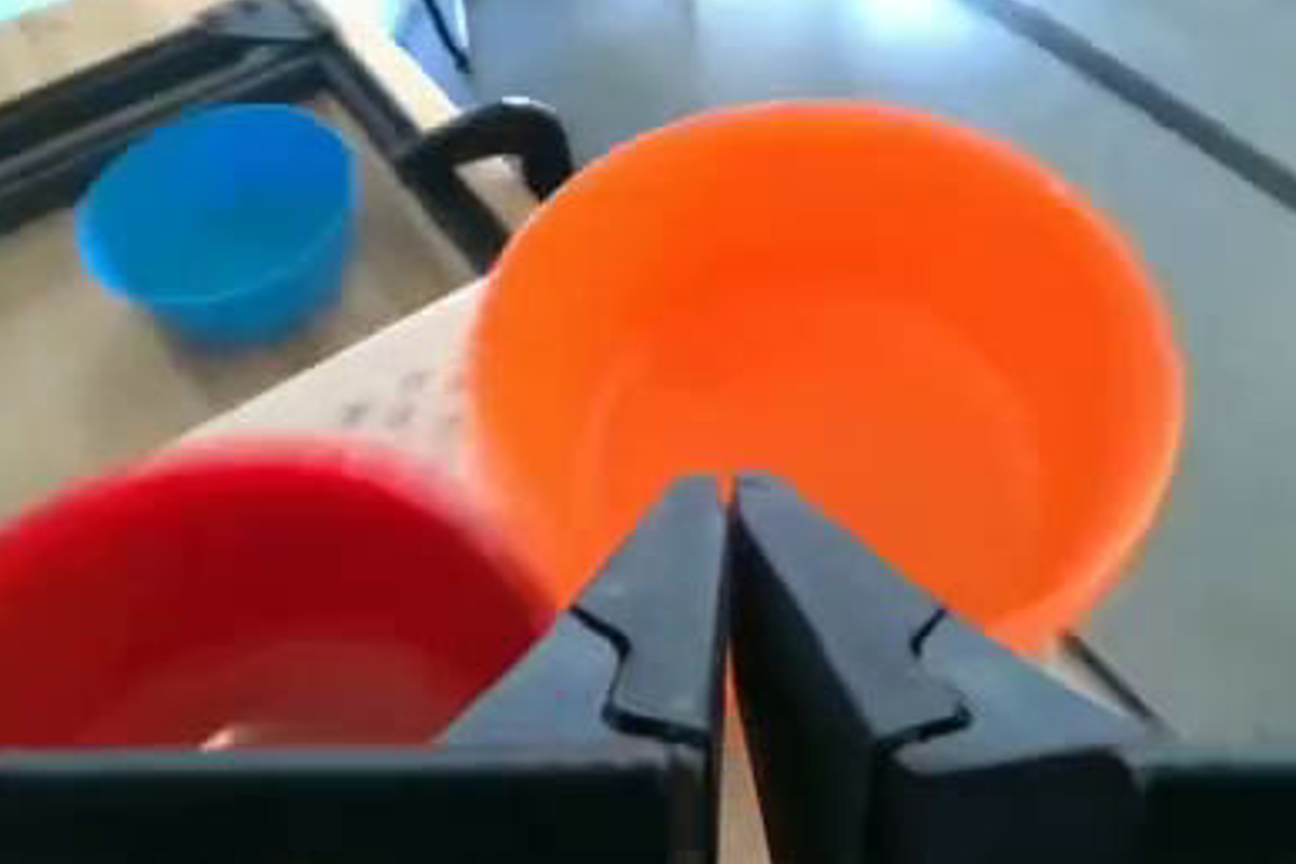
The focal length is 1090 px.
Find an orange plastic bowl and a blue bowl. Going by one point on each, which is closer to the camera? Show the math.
Orange plastic bowl: pixel (822, 299), depth ≈ 21.9 cm
Blue bowl: pixel (219, 209), depth ≈ 51.2 cm
Comparison: 21.9 < 51.2
Answer: orange plastic bowl
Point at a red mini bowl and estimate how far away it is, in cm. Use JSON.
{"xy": [256, 594], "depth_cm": 18.6}
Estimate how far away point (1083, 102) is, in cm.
171.7
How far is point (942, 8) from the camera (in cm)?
189.6
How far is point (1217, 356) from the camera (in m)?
1.398
